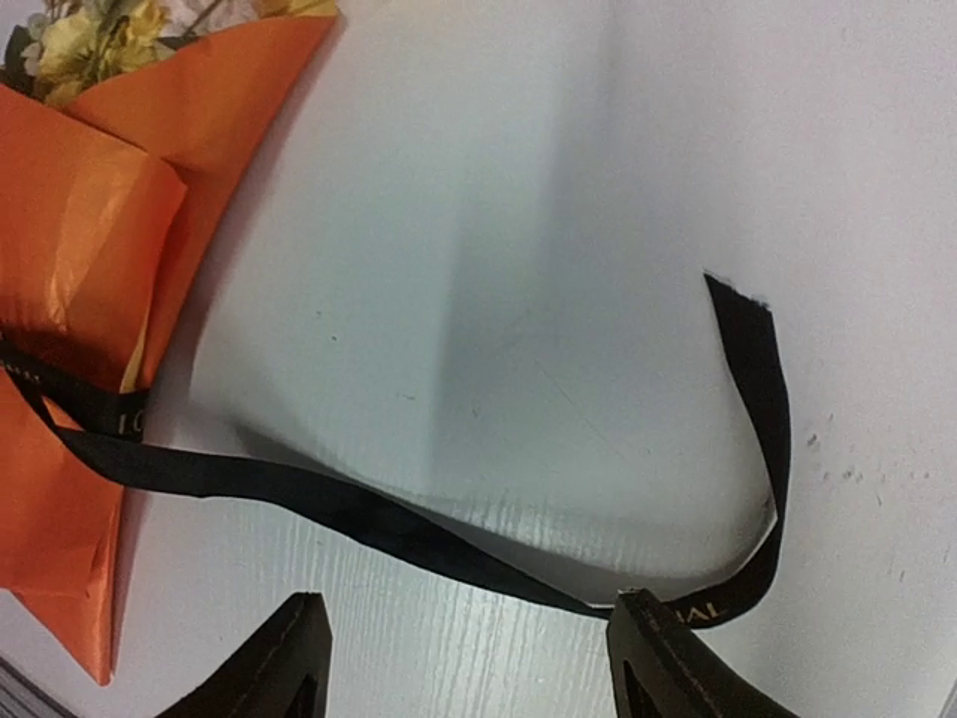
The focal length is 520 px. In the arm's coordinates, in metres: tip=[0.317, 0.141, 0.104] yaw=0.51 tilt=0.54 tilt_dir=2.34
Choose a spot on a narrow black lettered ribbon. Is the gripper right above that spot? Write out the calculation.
Narrow black lettered ribbon: at (347, 507)
Going straight down, the gripper lands at: (513, 504)
Offset right in the picture ≈ -0.070 m
Offset up in the picture ≈ -0.004 m
Picture right, in the arm's axes = (cos(yaw), sin(yaw)) = (cos(0.51), sin(0.51)) = (0.873, 0.488)
Picture up, in the arm's axes = (-sin(yaw), cos(yaw)) = (-0.488, 0.873)
Move = offset right · picture right + offset up · picture up = -0.070 · (0.873, 0.488) + (-0.004) · (-0.488, 0.873) = (-0.059, -0.038) m
New position = tip + move = (0.317, 0.141) + (-0.059, -0.038) = (0.258, 0.103) m
Length of the move = √((-0.059)² + (-0.038)²) = 0.070 m
Lined up (within 0.02 m)? 0.070 ≥ 0.02, so no
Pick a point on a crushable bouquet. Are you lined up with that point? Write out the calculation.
Crushable bouquet: at (141, 103)
Going straight down, the gripper lands at: (513, 504)
Offset right in the picture ≈ -0.152 m
Offset up in the picture ≈ 0.167 m
Picture right, in the arm's axes = (cos(yaw), sin(yaw)) = (cos(0.51), sin(0.51)) = (0.873, 0.488)
Picture up, in the arm's axes = (-sin(yaw), cos(yaw)) = (-0.488, 0.873)
Move = offset right · picture right + offset up · picture up = -0.152 · (0.873, 0.488) + 0.167 · (-0.488, 0.873) = (-0.214, 0.072) m
New position = tip + move = (0.317, 0.141) + (-0.214, 0.072) = (0.103, 0.213) m
Length of the move = √((-0.214)² + 0.072²) = 0.226 m
Lined up (within 0.02 m)? 0.226 ≥ 0.02, so no
